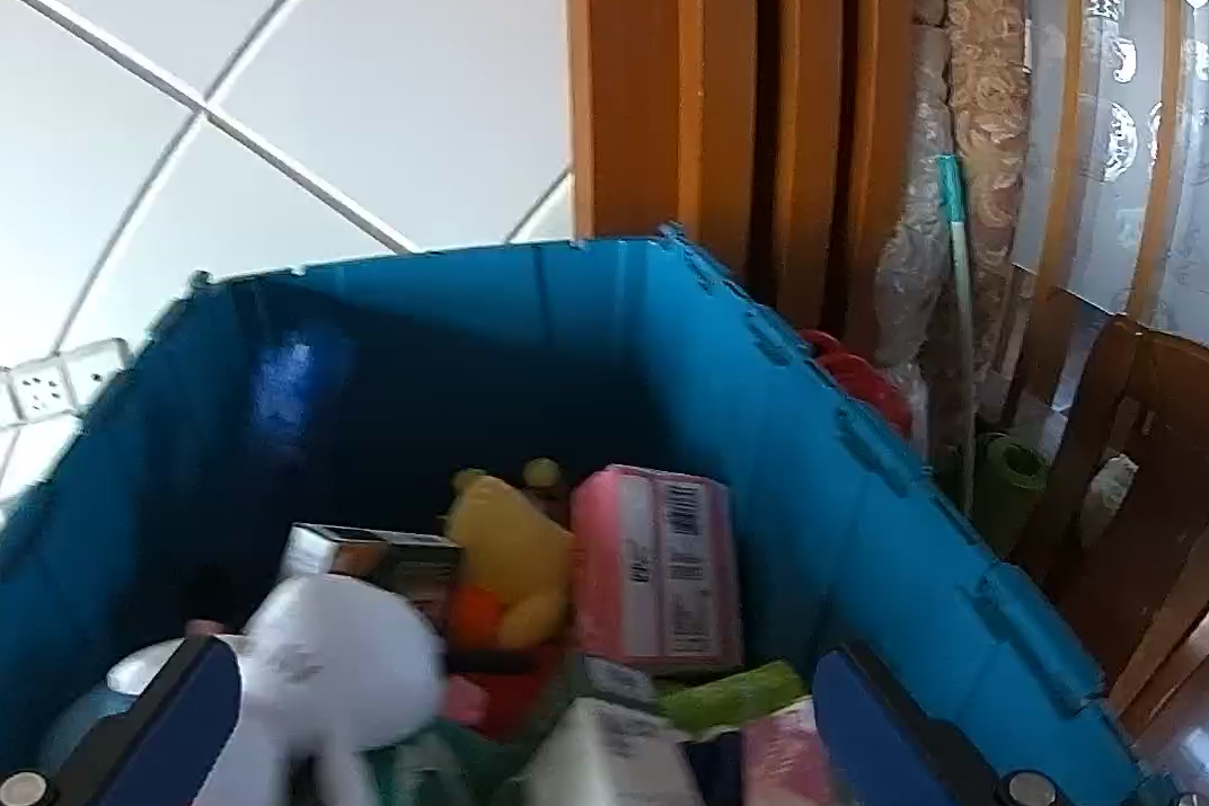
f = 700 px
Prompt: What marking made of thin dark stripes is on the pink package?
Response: A black barcode on a white label

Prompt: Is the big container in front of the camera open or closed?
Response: It is open at the top.

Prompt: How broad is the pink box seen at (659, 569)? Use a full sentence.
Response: Side to side, the width of the pink box seen at (659, 569) is about 97 mm.

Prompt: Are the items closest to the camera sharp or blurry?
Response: They look blurry, as if the camera was moving.

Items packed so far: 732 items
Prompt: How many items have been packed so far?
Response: So far, 732 items have been packed.

